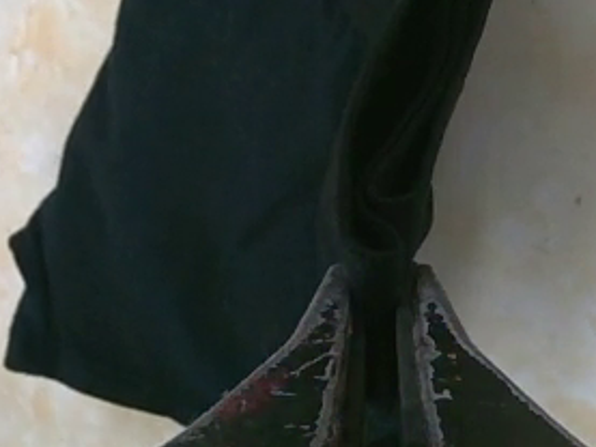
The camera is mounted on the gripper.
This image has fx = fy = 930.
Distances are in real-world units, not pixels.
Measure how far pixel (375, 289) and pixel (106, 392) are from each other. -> Best guess: 24.0 cm.
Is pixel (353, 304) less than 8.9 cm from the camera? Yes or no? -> no
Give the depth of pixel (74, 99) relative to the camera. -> Roughly 32.5 cm.
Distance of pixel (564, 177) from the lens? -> About 21.9 cm from the camera.
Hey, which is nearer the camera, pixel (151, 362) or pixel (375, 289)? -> Pixel (375, 289), by the look of it.
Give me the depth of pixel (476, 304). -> It's 25.0 cm away.
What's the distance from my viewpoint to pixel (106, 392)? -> Roughly 34.9 cm from the viewpoint.
